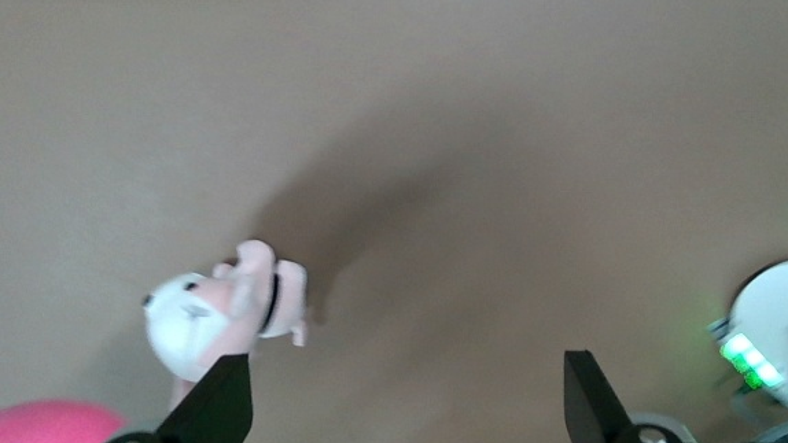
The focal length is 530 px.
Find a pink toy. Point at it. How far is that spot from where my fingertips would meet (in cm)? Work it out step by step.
Where the fingertips would meet: pixel (407, 359), depth ≈ 16.4 cm
Pink toy: pixel (202, 318), depth ≈ 53.5 cm
Ahead = object depth - fingertip depth = 53.5 - 16.4 = 37.1 cm
Right of the fingertips ≈ -23.2 cm
Down from the fingertips ≈ 9.5 cm
Total distance = √(ahead² + right² + down²) = √(37.1² + (-23.2)² + 9.5²) = 44.8 cm
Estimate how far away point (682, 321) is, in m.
0.697
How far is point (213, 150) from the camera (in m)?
0.627
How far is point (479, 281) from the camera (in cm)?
68.1
